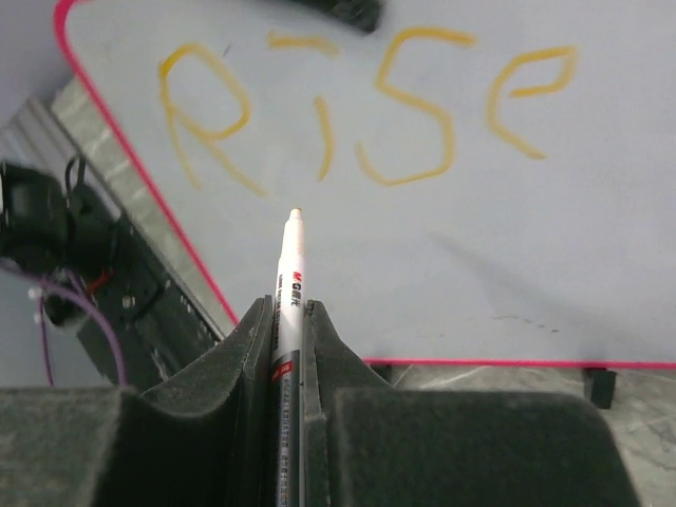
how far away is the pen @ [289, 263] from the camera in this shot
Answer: The pen @ [289, 263] sits about 6.2in away.
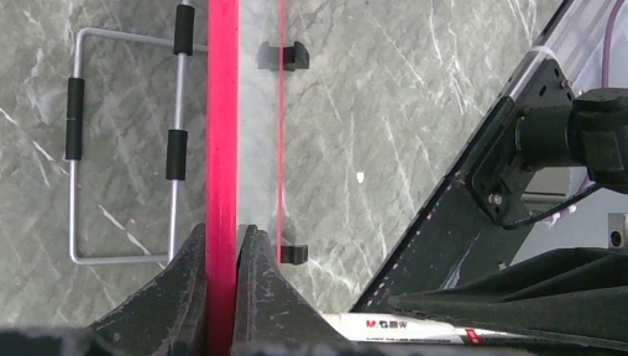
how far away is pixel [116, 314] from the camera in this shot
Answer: Pixel [116, 314] sits about 3.3in away.
